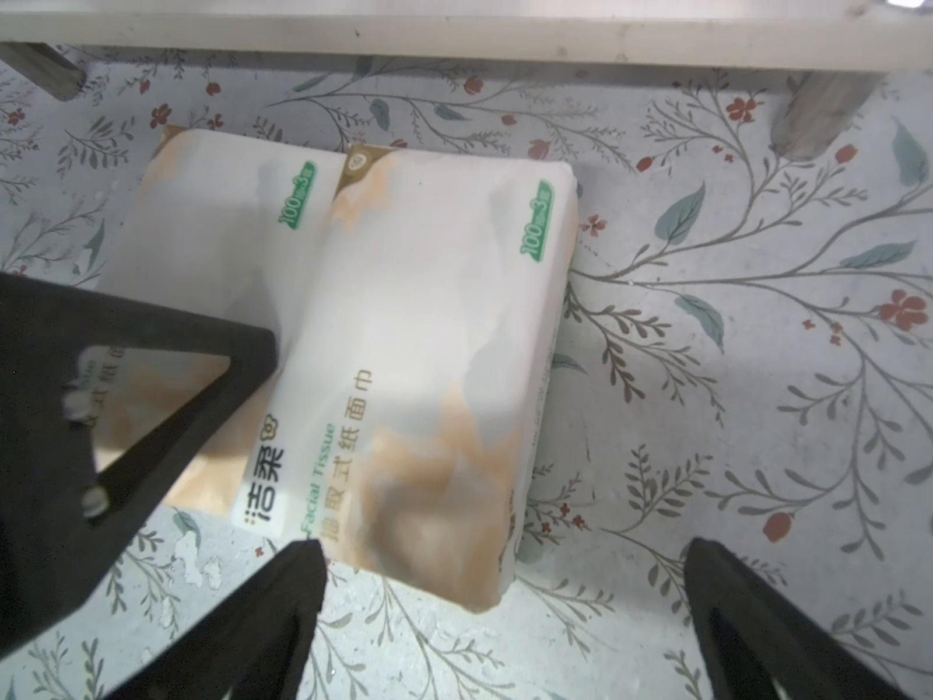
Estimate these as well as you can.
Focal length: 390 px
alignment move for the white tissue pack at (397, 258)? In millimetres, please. The offset is 37 millimeters to the left and 53 millimeters up.
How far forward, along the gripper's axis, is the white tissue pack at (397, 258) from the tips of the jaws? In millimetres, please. Something like 67 millimeters.
